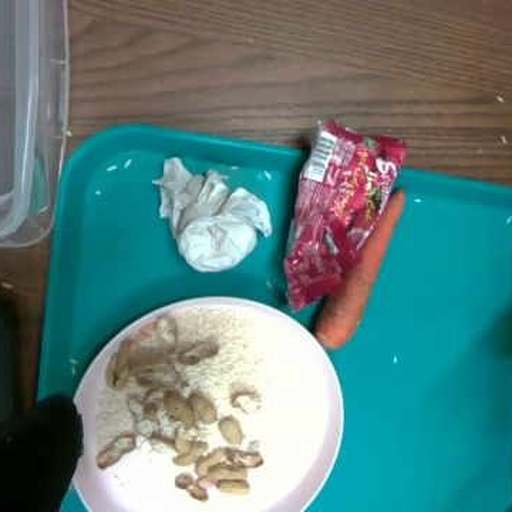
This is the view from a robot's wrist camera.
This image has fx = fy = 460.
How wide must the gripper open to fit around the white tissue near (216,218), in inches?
Around 2.8 in
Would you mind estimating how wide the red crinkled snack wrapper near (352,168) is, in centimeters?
Around 5.7 cm
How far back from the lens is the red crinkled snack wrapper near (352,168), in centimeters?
Around 31.8 cm
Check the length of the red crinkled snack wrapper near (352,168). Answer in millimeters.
Around 127 mm
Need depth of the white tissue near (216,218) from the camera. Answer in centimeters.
Around 29.8 cm
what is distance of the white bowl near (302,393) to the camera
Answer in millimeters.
Around 340 mm
